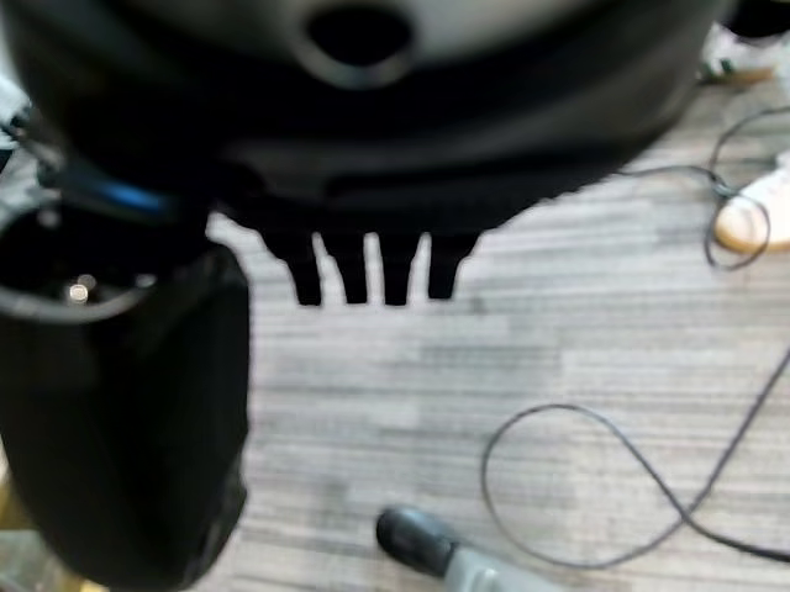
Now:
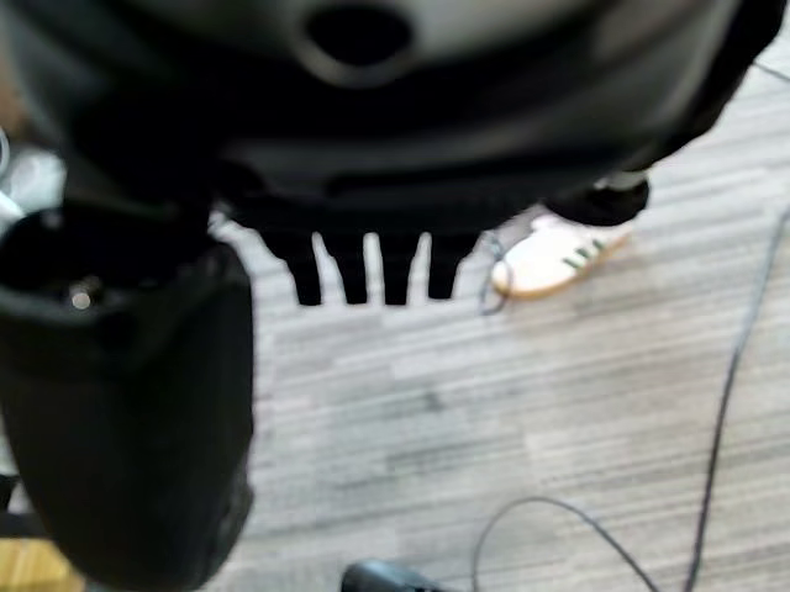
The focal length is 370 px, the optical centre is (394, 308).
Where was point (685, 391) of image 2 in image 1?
[750, 336]
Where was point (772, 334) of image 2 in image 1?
out of view
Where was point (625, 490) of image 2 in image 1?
[652, 415]
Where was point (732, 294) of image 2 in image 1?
out of view
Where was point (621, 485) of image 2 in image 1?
[649, 410]
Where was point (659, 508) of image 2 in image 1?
[683, 438]
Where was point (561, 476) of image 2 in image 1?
[589, 391]
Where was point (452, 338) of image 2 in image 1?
[510, 247]
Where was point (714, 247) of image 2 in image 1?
out of view
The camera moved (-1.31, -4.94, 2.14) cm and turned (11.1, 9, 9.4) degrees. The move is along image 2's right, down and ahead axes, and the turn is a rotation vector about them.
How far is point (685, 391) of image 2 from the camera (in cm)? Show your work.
Same point in image 1: (750, 336)
Lens distortion: small
With the camera's turn undone = (750, 336) rotated by (-11.1, -9, -9.4) degrees = (662, 353)
Disparity in y = 353 - 391 = -38 px
Pixels from centre = 353 - 308 = 45 px
Depth = (focal length · move down - pixels from centre · move ahead) / disparity = (370 · (-4.94) - 45 · 2.14) / (-38) = (-1827.8 - 96.3) / (-38) = -1924.1 / (-38) = 50.6 cm
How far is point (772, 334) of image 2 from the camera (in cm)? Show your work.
Same point in image 1: out of view, so can't triangulate
Depth ≈ 51.1 cm
